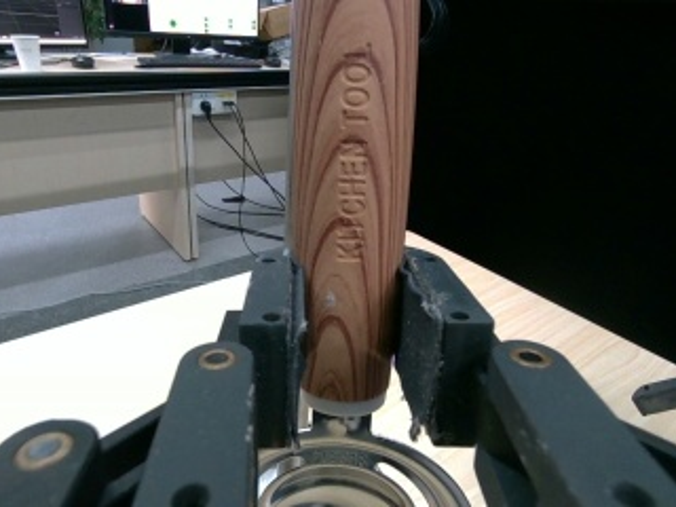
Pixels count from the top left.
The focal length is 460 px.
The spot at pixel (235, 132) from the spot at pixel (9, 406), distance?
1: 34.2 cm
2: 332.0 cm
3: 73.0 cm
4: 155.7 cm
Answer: 4: 155.7 cm
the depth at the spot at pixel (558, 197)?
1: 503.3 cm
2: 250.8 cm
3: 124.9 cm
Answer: 3: 124.9 cm
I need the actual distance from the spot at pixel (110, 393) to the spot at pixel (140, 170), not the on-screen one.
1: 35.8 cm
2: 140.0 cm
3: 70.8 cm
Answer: 2: 140.0 cm
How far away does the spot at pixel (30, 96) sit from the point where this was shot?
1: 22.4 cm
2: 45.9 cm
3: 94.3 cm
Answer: 3: 94.3 cm
